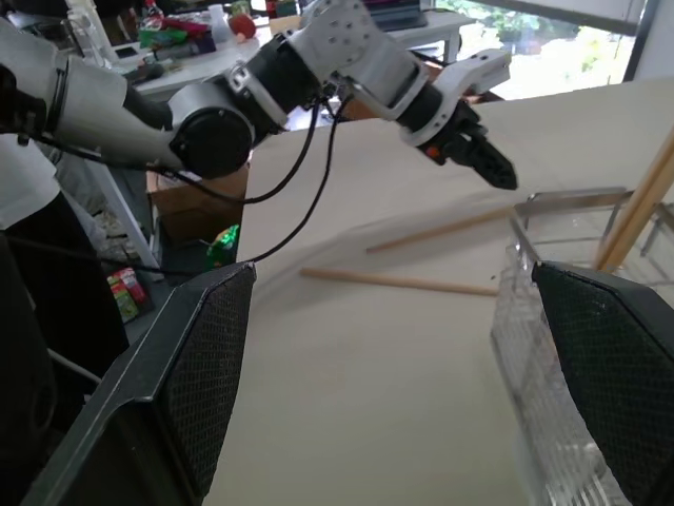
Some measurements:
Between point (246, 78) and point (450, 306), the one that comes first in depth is point (246, 78).
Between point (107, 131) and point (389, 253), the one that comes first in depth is point (107, 131).
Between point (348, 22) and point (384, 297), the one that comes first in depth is point (348, 22).
